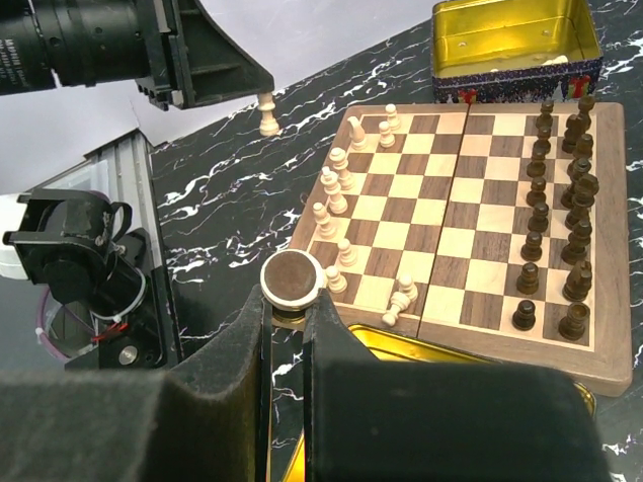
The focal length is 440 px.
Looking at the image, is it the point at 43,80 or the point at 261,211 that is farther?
the point at 261,211

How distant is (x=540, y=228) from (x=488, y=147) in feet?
0.365

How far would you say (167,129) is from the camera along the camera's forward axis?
694 mm

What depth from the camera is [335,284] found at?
1.278 feet

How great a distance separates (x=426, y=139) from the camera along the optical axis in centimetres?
47.1

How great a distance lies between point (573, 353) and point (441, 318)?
0.306 ft

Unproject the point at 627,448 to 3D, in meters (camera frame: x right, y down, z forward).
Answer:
(0.202, 0.137, 0.288)

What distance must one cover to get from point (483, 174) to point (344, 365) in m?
0.424

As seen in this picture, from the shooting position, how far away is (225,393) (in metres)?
0.043

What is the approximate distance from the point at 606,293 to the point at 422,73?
1.231ft

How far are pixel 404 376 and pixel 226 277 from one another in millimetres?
450

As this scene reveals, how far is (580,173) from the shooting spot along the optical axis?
344 millimetres

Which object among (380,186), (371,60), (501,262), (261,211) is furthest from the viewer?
(371,60)

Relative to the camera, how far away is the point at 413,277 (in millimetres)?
378

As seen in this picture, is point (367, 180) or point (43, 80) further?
point (367, 180)

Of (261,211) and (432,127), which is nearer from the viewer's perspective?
(432,127)

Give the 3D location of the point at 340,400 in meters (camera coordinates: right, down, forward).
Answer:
(0.001, 0.011, 0.031)

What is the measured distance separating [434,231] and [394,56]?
1.113 feet

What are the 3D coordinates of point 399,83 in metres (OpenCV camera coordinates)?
(0.104, -0.210, 0.586)

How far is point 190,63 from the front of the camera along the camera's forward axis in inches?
12.26

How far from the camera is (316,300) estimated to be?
124 millimetres

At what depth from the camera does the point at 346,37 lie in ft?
2.265

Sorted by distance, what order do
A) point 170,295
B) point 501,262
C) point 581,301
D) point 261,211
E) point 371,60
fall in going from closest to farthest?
1. point 581,301
2. point 501,262
3. point 170,295
4. point 261,211
5. point 371,60
